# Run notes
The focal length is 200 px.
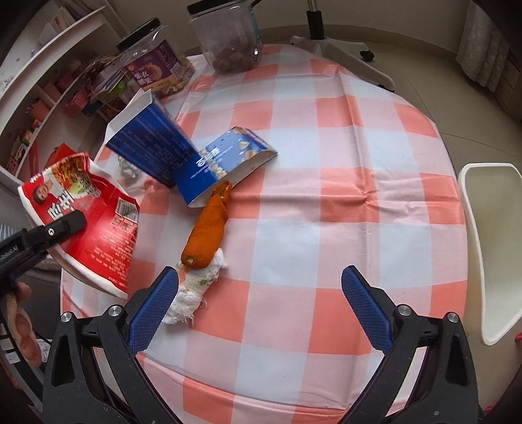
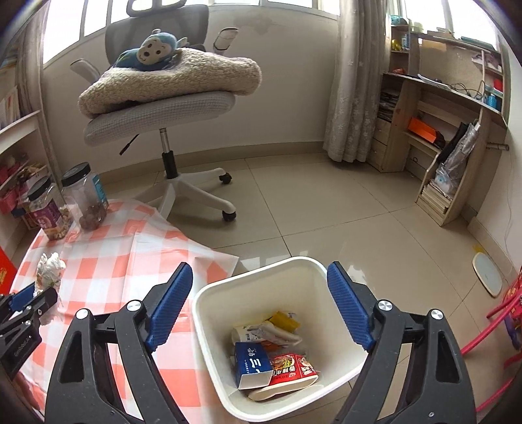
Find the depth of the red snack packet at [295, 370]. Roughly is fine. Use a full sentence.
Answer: From the viewpoint of this photo, the red snack packet at [295, 370] is 28 cm away.
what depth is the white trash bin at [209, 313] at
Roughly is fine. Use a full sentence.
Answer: The distance from the camera to the white trash bin at [209, 313] comes out to 30 cm.
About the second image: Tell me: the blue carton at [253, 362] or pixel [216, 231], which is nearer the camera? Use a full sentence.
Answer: Of the two, the blue carton at [253, 362] and pixel [216, 231], the one nearest the camera is the blue carton at [253, 362].
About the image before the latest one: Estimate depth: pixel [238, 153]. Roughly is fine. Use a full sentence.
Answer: The camera sees pixel [238, 153] at a depth of 19 cm.
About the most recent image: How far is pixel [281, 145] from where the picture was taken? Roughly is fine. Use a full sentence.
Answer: The range from the camera to pixel [281, 145] is 134 cm.
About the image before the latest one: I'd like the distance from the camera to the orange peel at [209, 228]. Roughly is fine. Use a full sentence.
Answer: The camera sees the orange peel at [209, 228] at a depth of 17 cm.
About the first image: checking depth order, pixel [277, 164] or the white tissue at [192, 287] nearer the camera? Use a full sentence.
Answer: Weighing pixel [277, 164] against the white tissue at [192, 287] for camera distance, the nearer is the white tissue at [192, 287].
